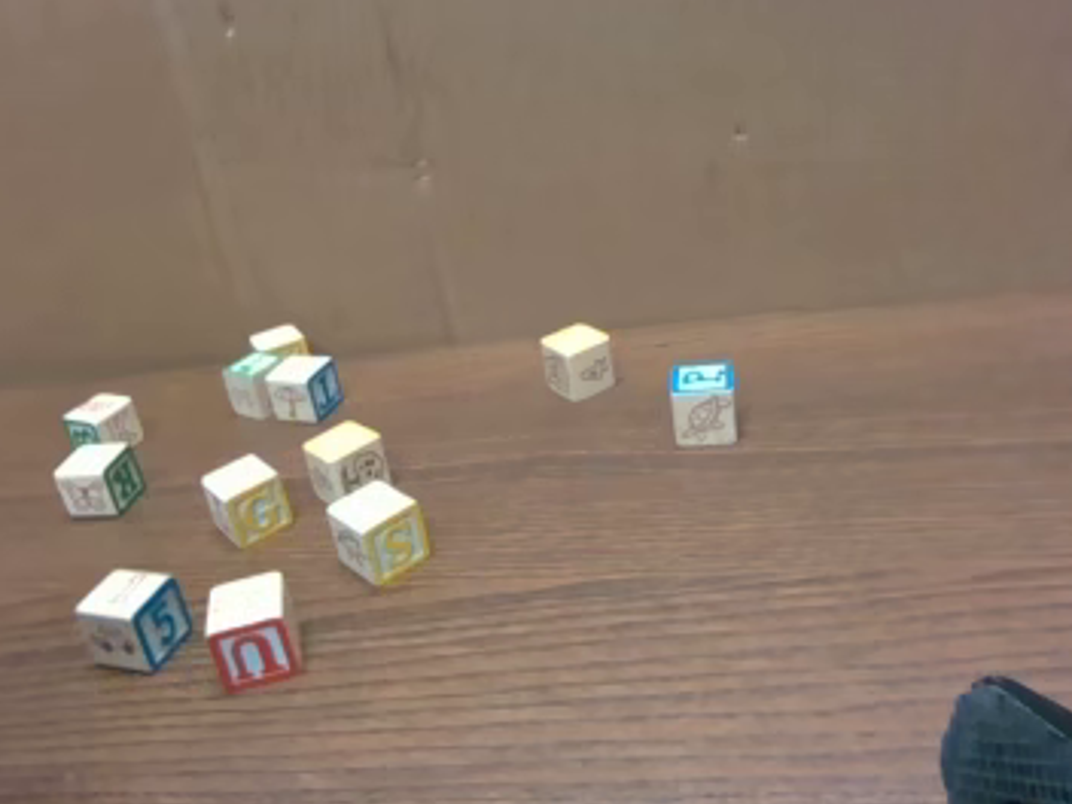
Taking the blue-faced cube at pixel (x=705, y=379) as reference, the cream cube at pixel (x=379, y=531) appears on the left side in the photo.
Along the image's vertical axis, the cream cube at pixel (x=379, y=531) is displaced from the blue-faced cube at pixel (x=705, y=379) in this direction: down.
